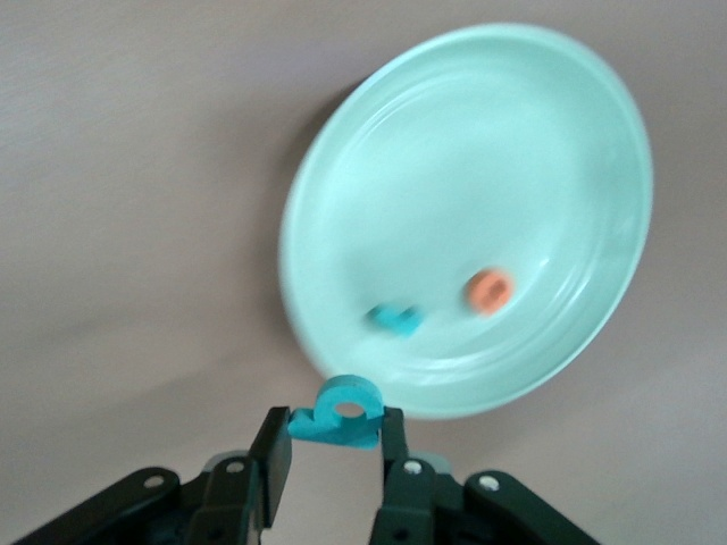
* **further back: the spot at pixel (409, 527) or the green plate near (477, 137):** The green plate near (477, 137)
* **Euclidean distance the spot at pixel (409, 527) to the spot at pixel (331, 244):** 148 millimetres
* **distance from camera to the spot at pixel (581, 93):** 213 millimetres
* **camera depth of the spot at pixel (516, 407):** 303 millimetres
